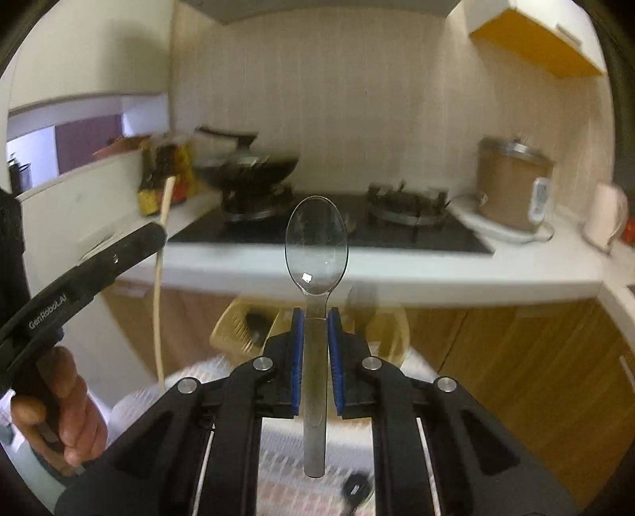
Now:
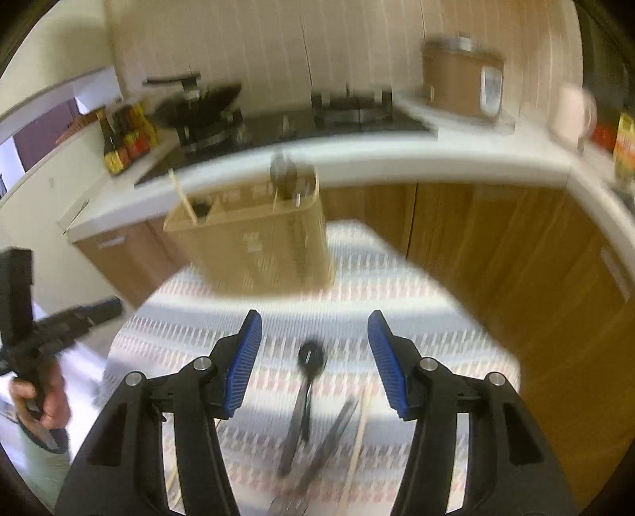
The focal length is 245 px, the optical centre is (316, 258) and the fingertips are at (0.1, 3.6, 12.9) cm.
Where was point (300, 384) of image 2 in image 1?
[341, 510]
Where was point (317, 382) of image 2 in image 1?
[359, 509]
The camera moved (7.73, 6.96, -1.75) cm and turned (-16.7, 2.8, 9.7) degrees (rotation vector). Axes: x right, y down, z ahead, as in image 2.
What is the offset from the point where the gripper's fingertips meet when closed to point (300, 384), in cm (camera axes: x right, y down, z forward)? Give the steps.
Match in image 1: (341, 510)
Lens distortion: too large to triangulate
Depth ≈ 25.4 cm
Right of the camera ≈ -1.9 cm
Down from the camera ≈ 14.5 cm
Offset = (right, down, depth) − fingertips = (-1.9, 14.5, 25.4) − (0.1, 3.6, 12.9) = (-2.0, 10.9, 12.5) cm
Is that point where the fingertips would close? no
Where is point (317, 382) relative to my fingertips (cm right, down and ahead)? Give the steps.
Match in image 1: (359, 509)
Lens distortion: too large to triangulate
Depth ≈ 25.2 cm
Right of the camera ≈ 0.1 cm
Down from the camera ≈ 14.0 cm
Offset = (right, down, depth) − fingertips = (0.1, 14.0, 25.2) − (0.1, 3.6, 12.9) = (0.0, 10.4, 12.3) cm
Is that point where the fingertips would close? no
